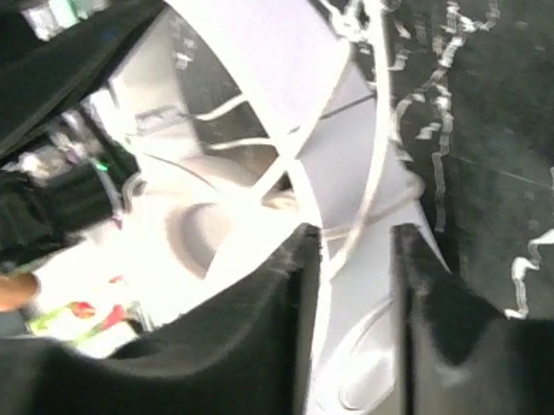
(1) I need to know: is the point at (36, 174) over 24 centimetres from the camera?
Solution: Yes
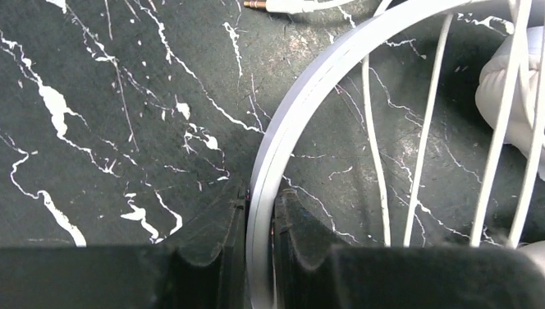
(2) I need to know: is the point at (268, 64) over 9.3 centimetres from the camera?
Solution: Yes
